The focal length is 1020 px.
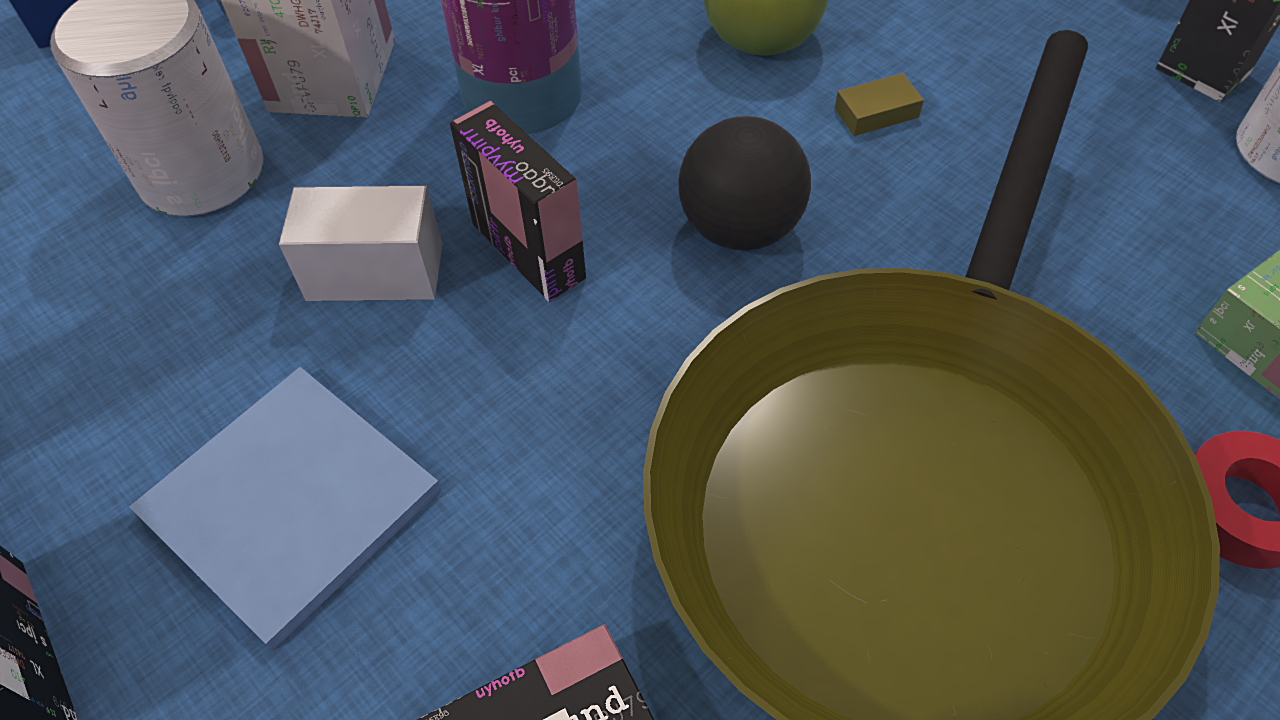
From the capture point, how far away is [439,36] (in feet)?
2.22

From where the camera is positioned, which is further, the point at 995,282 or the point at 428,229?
the point at 428,229

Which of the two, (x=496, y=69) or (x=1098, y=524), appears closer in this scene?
(x=1098, y=524)

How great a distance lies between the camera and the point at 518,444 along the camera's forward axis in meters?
0.50

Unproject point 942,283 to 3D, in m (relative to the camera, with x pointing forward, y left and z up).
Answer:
(0.499, -0.149, 0.038)

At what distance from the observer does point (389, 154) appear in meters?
0.62

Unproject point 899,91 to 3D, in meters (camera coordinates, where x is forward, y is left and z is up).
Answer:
(0.618, -0.158, 0.163)

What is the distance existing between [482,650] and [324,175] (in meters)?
0.31

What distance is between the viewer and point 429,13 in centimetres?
69.1

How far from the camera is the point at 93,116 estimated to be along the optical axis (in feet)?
1.75

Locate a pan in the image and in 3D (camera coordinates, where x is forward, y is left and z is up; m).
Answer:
(933, 491), at (0.478, -0.138, -0.062)

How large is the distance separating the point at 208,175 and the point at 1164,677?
527 millimetres

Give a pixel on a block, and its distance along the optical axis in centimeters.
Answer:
(878, 104), 61.2 centimeters

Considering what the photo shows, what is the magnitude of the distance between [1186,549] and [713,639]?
0.20 metres

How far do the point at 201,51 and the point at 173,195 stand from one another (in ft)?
0.29

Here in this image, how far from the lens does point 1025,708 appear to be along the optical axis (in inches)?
16.60

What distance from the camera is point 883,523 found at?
1.540 feet

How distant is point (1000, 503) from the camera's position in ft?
1.55
